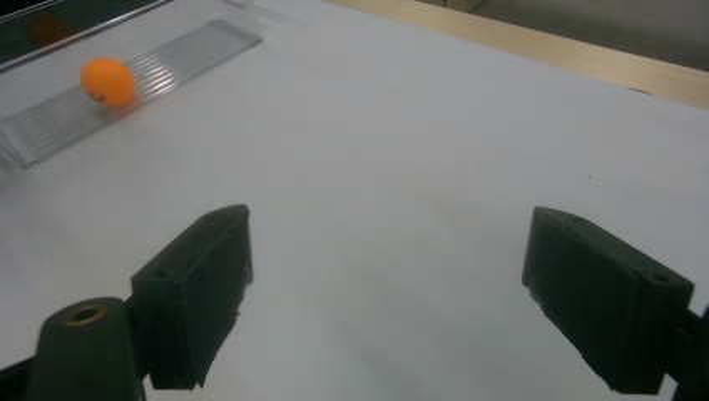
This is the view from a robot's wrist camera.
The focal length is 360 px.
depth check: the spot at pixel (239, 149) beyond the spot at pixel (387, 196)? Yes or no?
yes
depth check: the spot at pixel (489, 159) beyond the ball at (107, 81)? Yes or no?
no
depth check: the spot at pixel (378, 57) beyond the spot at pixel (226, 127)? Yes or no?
yes
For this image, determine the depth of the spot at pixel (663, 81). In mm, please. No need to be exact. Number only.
326
